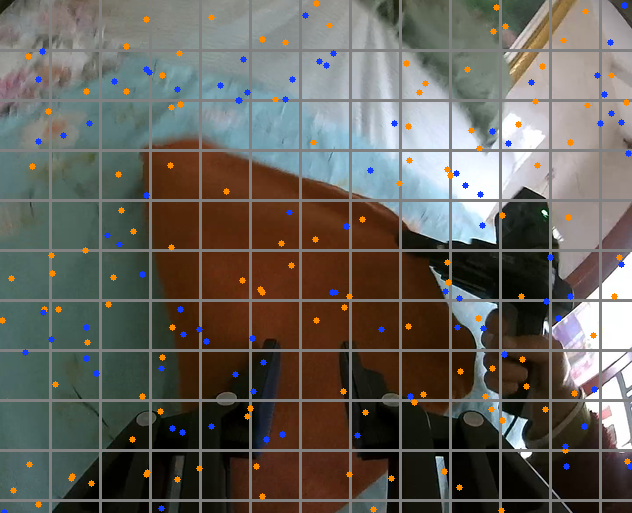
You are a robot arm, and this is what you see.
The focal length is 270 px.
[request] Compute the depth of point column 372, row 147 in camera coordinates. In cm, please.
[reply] approximately 62.1 cm
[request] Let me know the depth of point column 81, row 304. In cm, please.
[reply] approximately 12.5 cm
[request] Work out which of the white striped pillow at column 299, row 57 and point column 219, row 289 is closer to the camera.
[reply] point column 219, row 289
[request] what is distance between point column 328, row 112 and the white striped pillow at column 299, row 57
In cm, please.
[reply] approximately 14.9 cm
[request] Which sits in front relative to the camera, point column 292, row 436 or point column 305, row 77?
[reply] point column 292, row 436
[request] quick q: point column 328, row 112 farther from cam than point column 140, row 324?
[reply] yes
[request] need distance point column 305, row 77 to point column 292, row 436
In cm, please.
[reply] approximately 59.2 cm
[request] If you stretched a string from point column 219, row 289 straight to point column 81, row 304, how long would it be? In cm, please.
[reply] approximately 10.1 cm
